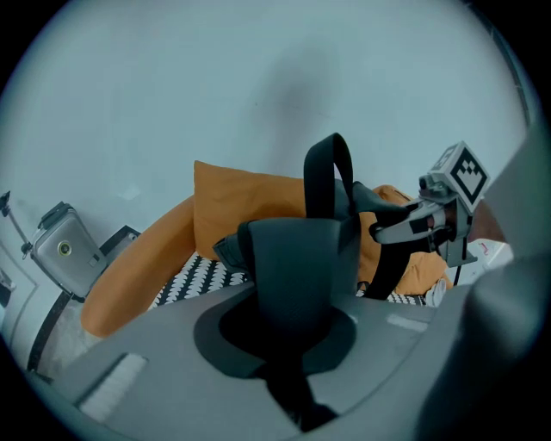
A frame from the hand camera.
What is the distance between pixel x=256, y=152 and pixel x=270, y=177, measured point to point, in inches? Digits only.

6.7

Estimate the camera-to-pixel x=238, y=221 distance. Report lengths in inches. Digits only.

15.6

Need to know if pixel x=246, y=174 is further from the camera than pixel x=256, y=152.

No

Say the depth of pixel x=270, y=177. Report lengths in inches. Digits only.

16.1

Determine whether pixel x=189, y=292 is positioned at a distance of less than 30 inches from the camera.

Yes

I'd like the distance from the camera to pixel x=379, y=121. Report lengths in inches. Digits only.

13.7

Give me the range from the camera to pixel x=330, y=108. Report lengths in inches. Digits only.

14.4

